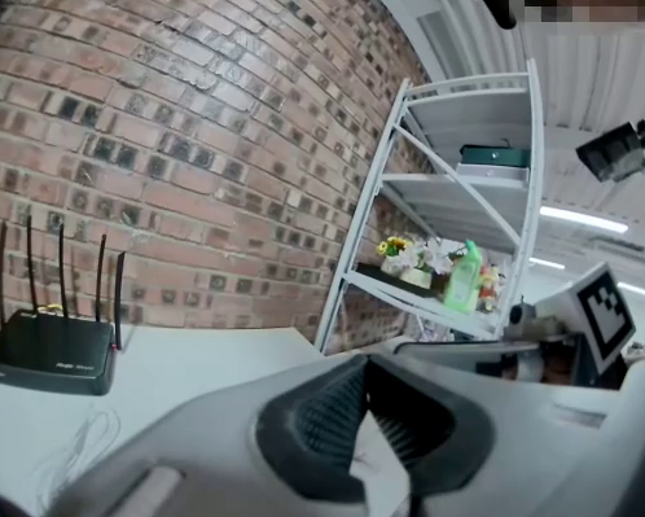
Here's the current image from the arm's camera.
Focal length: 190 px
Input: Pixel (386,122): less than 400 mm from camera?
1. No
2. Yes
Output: 1
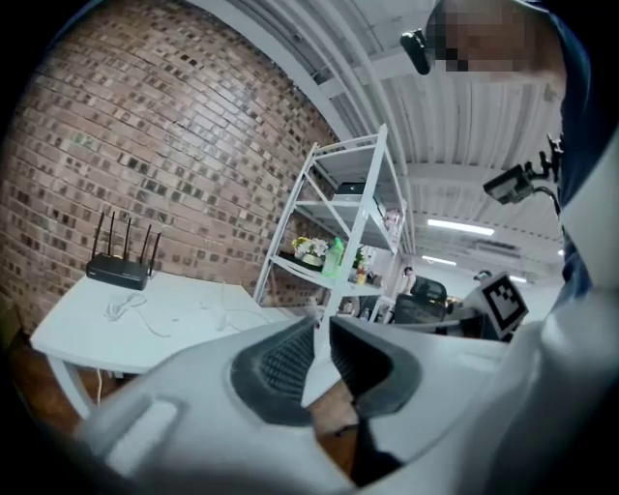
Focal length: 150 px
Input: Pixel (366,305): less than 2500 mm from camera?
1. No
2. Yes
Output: 2
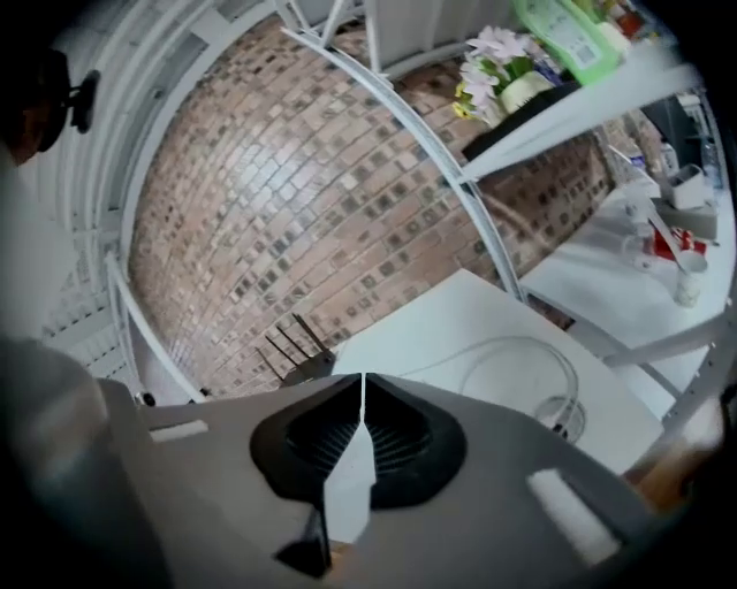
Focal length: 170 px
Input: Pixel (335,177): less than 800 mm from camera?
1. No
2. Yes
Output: 2
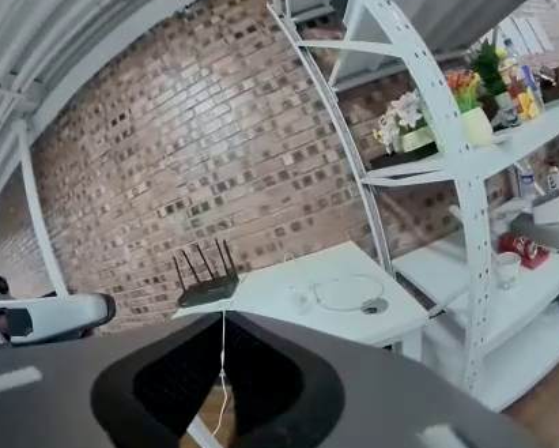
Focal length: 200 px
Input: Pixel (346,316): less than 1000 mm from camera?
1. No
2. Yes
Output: 2
